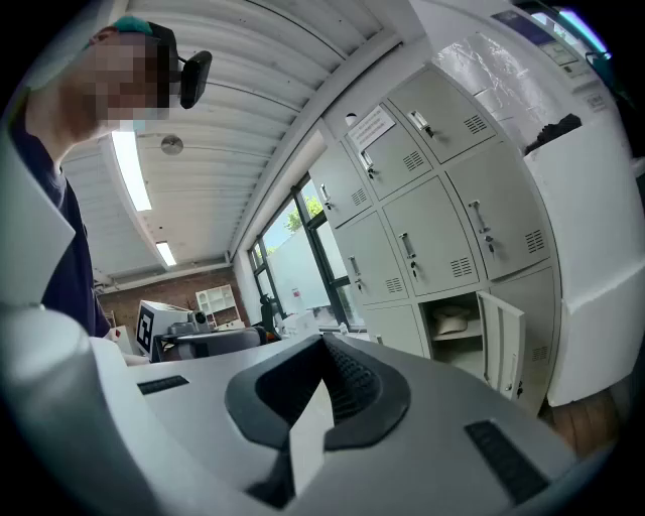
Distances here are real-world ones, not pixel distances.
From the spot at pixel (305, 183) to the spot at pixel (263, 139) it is 0.8 m.
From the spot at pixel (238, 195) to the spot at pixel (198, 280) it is 2.8 m.
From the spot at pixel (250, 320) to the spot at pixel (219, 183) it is 3.5 m.
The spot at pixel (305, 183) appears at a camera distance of 2.0 m.
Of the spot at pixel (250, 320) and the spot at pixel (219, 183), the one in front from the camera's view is the spot at pixel (219, 183).
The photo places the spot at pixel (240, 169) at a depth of 1.7 m.
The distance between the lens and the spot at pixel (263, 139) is 1.5 m.
